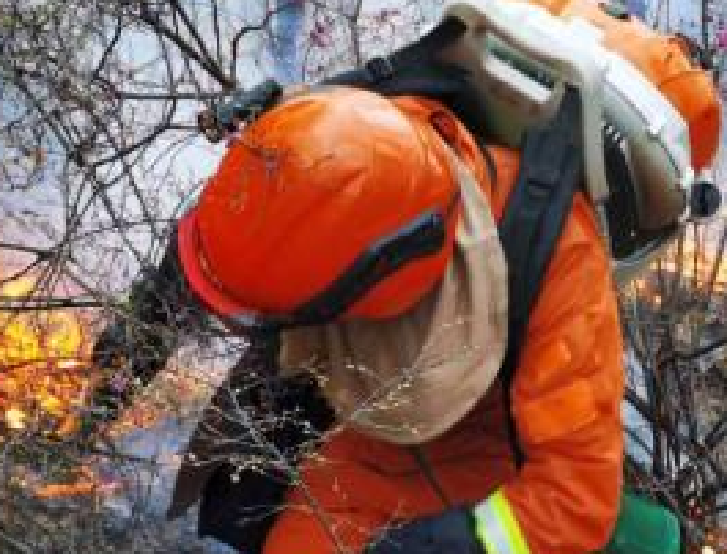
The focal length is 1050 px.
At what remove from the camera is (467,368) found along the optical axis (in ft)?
5.98

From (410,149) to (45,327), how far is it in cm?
159

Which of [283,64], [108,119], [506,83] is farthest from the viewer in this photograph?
[283,64]

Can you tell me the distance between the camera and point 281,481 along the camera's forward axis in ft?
7.65

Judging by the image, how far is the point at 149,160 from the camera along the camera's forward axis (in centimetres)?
351

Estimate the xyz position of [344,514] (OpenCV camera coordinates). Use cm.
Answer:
(-4, 50, 222)

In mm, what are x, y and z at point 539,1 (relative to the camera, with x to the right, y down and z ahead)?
(366, -569, 2176)

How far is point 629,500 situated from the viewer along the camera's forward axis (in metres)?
2.16

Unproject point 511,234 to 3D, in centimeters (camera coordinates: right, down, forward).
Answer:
(27, -8, 190)

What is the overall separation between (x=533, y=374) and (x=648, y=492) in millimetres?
1243

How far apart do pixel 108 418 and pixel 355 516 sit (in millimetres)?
704

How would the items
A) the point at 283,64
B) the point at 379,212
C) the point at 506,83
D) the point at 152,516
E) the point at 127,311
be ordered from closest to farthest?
the point at 379,212 < the point at 506,83 < the point at 127,311 < the point at 152,516 < the point at 283,64

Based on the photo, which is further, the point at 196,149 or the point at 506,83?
the point at 196,149

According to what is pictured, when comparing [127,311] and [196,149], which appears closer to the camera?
[127,311]

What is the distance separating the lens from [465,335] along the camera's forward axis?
1.84 m

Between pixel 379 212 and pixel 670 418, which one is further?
pixel 670 418

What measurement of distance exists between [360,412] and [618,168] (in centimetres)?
72

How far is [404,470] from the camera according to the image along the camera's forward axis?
2.25m

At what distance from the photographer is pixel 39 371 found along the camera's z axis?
114 inches

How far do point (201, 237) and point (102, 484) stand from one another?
163cm

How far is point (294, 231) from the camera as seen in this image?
1.69 m

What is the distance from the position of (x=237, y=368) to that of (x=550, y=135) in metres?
0.84

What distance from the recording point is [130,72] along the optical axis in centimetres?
301
